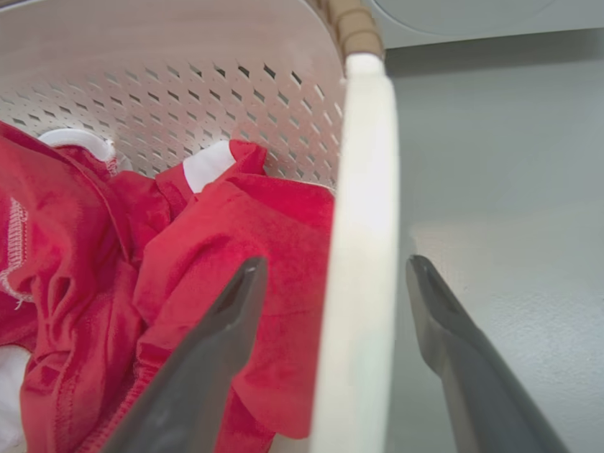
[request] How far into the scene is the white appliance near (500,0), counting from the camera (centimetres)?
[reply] About 19.9 centimetres.
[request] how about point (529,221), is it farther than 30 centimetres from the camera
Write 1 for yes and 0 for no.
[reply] 0
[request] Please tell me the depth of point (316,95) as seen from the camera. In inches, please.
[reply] About 6.2 inches.
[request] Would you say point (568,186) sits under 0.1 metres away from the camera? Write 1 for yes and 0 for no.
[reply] 0
